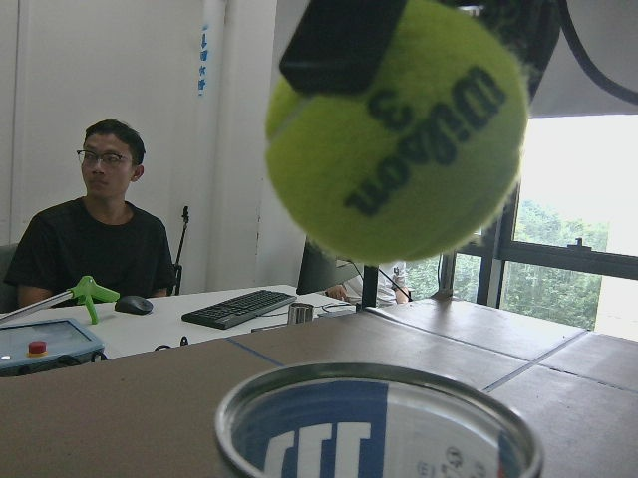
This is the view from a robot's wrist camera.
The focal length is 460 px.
The depth of pixel x=94, y=39 minus the depth of pixel x=166, y=310 comes out to 1.1 m.
The depth of pixel x=46, y=65 minus the depth of pixel x=154, y=451 comes out to 1.9 m.
The segment joining pixel x=46, y=65 and pixel x=166, y=310 has a length of 1.7 m.
In this image, the depth of pixel x=90, y=54 is roughly 2.5 m.
Relative to the camera, pixel x=43, y=38 sits at a depth of 2.3 m.
